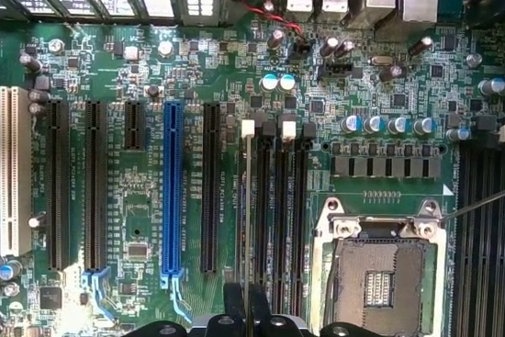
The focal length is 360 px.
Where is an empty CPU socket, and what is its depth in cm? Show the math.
Location: (378, 283)
Endpoints: (323, 261), (442, 279)
Apparent size = sqrt((442 - 323)**2 + (279 - 261)**2) = 120 px
Physical size ~ 7.0 cm
Distance = focal length * physical size / apparent size = 360 * 7.0 / 120 = 21.0 cm
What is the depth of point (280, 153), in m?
0.193
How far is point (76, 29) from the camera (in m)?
0.192
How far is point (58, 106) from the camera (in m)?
0.184
